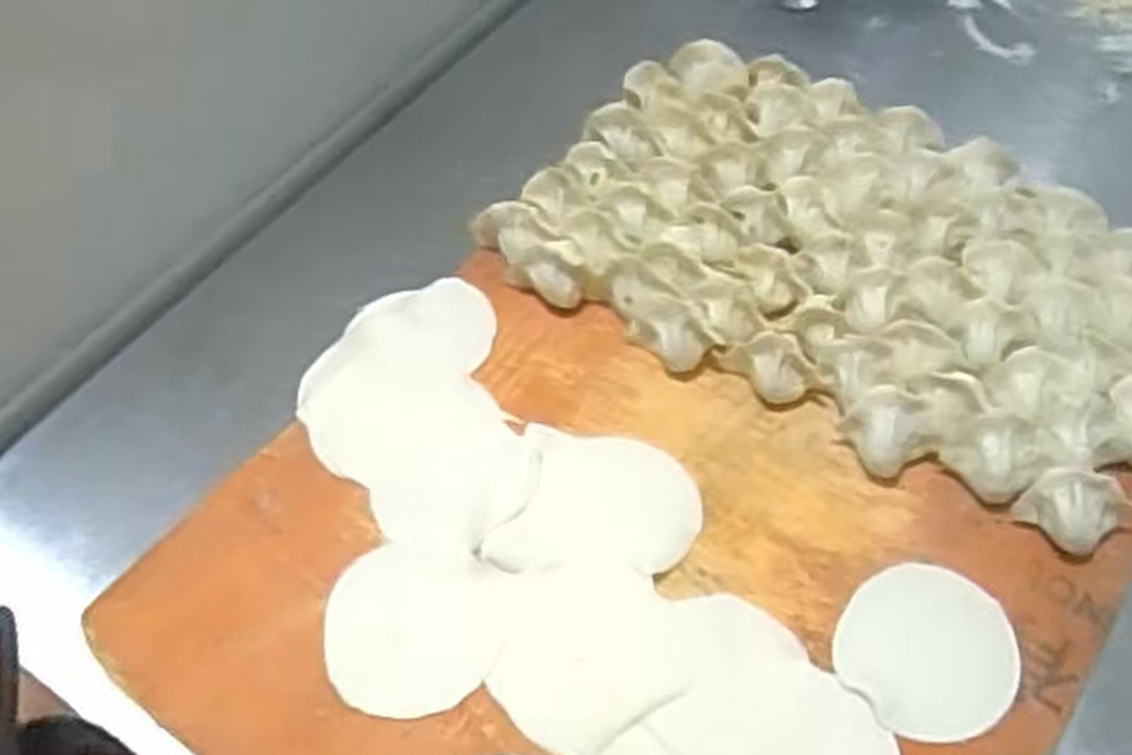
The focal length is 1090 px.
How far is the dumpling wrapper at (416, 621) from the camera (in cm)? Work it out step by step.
Endpoints: (321, 633), (500, 631)
Physical size ≈ 7.6 cm
Size in pixels = √((500 - 321)² + (633 - 631)²) = 179 px
Distance from the camera = focal length · physical size / size in pixels = 1090 · 7.6 / 179 = 46.3 cm
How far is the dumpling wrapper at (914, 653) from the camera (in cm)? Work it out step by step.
Endpoints: (830, 656), (1021, 656)
Physical size ≈ 8.1 cm
Size in pixels = 1021 - 830 = 191 px
Distance from the camera = focal length · physical size / size in pixels = 1090 · 8.1 / 191 = 46.2 cm
